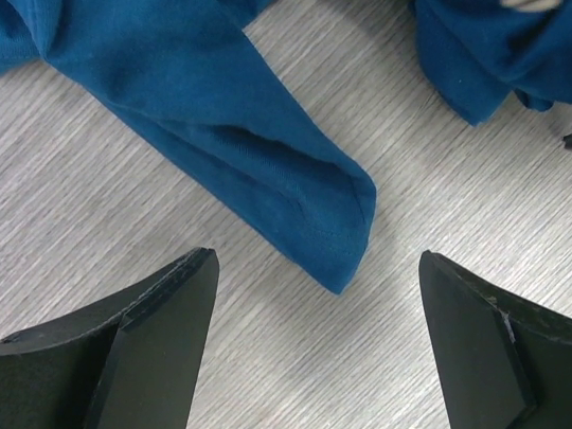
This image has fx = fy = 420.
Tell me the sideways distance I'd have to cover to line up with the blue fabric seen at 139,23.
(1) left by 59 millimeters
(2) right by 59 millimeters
(1) left by 59 millimeters
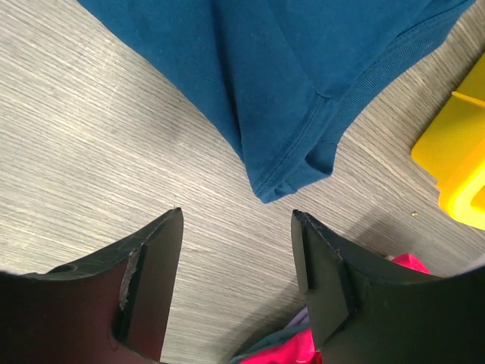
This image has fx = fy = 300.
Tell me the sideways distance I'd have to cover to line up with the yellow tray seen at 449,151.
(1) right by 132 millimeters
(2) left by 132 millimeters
(1) right by 132 millimeters
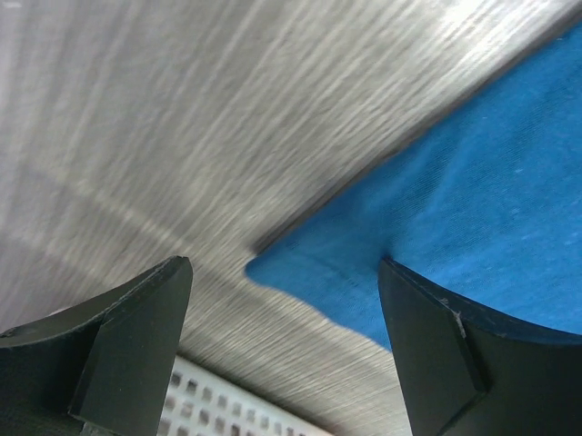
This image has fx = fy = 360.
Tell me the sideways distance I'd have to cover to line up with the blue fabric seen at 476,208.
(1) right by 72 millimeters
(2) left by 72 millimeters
(1) right by 72 millimeters
